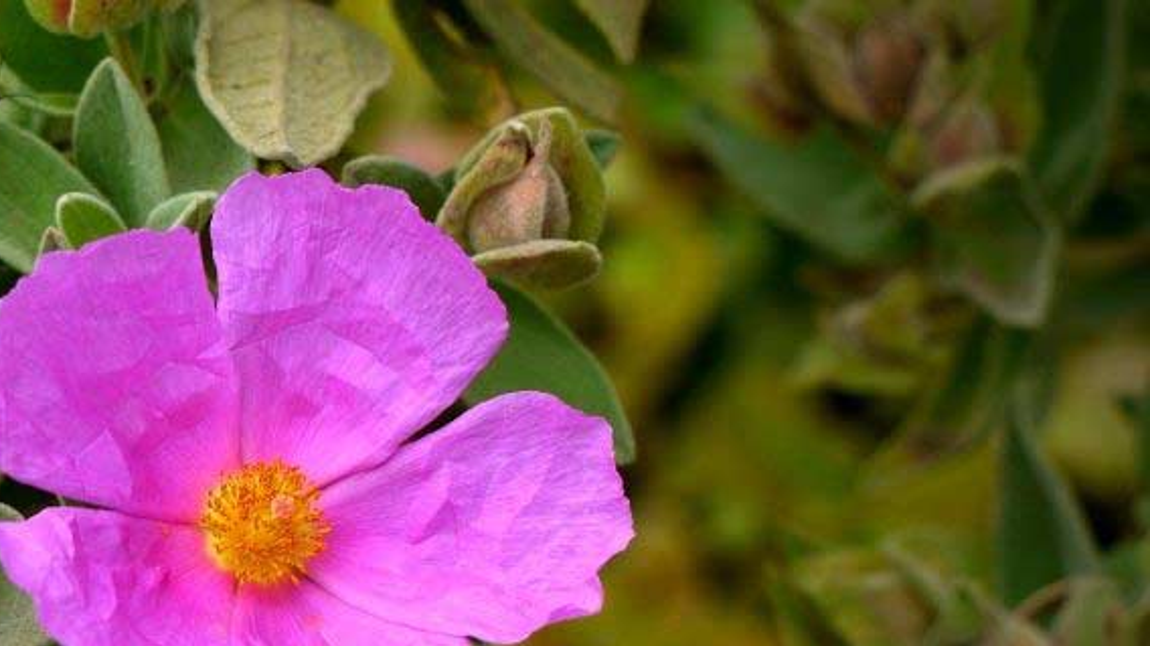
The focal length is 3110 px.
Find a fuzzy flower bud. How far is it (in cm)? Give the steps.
Location: (529, 203)
Edges: (531, 112), (531, 286)
Apparent size = 286 - 112 = 174 px
True size ≈ 1.4 cm
Distance = focal length · true size / apparent size = 3110 · 1.4 / 174 = 25.0 cm
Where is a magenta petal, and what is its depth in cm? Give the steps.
Location: (480, 523)
Edges: (314, 576), (618, 478)
Apparent size = √((618 - 314)² + (576 - 478)²) = 319 px
True size ≈ 2.5 cm
Distance = focal length · true size / apparent size = 3110 · 2.5 / 319 = 24.4 cm
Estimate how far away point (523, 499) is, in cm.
24.3
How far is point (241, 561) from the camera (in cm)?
25.4
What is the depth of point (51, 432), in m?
0.234
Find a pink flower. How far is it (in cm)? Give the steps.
Location: (294, 474)
Edges: (3, 304), (580, 614)
Apparent size = √((580 - 3)² + (614 - 304)²) = 655 px
True size ≈ 5.1 cm
Distance = focal length · true size / apparent size = 3110 · 5.1 / 655 = 24.2 cm
